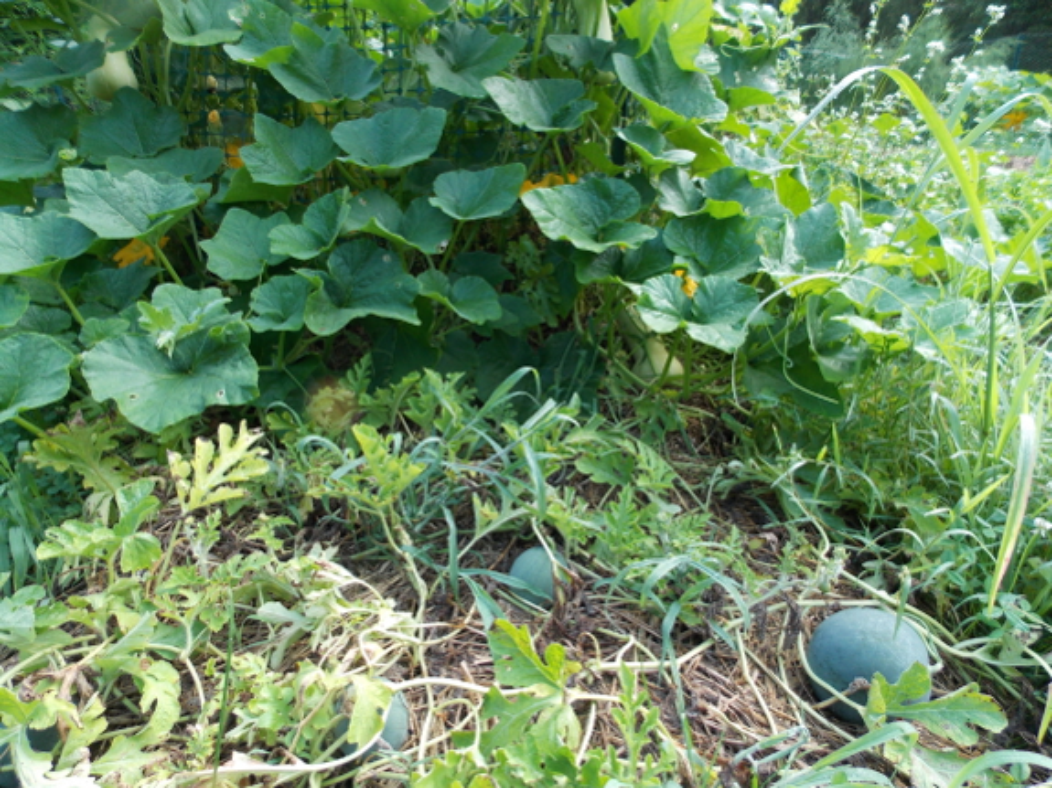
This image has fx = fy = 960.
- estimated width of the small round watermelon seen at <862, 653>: 0.6 feet
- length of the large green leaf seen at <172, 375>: 1.0 feet
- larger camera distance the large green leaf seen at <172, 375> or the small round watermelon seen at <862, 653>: the large green leaf
